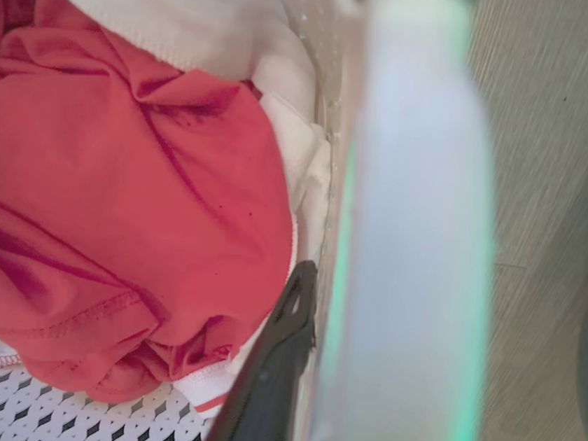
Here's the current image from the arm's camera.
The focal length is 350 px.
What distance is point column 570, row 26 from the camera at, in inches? It's about 6.8 inches away.
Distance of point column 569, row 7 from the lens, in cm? Approximately 16.9 centimetres.
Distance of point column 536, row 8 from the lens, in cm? Somewhere near 17.3 centimetres.
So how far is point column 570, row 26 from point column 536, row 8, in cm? Somewhere around 2.2 centimetres.
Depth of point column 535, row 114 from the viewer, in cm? It's about 19.4 centimetres away.
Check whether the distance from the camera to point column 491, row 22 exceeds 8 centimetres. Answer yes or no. Yes
